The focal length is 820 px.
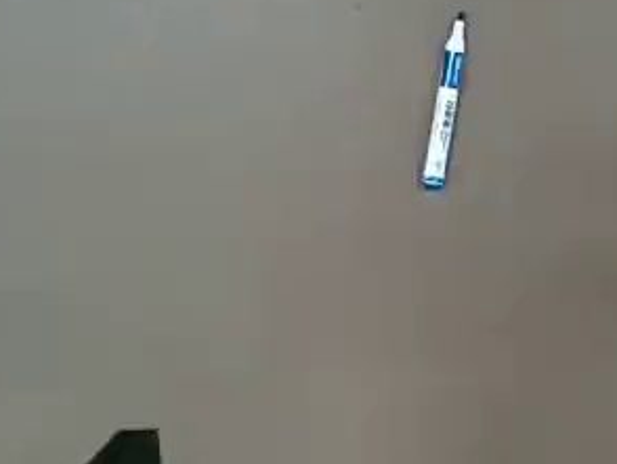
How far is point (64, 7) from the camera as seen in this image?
0.661 m

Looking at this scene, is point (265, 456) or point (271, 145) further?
point (265, 456)

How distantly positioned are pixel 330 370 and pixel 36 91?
322 mm

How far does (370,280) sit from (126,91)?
0.242 metres

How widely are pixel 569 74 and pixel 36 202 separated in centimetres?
43.6

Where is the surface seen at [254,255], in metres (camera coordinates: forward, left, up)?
(0.672, 0.040, -0.018)

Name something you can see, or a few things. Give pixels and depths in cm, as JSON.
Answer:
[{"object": "marker", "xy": [445, 106], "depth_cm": 60.9}]

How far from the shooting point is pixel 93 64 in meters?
0.666

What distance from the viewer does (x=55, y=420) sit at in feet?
2.404

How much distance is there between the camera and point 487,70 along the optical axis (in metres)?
0.609

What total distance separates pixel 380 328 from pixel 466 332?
0.070 metres

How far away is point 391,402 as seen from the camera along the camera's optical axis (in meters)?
0.675

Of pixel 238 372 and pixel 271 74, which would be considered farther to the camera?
pixel 238 372

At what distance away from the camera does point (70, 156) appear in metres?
0.684

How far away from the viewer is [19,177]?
69.6 centimetres

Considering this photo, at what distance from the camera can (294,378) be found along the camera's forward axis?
68.7cm

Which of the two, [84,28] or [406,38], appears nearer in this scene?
[406,38]

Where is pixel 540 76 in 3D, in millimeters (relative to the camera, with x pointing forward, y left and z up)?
(602, -178, 119)
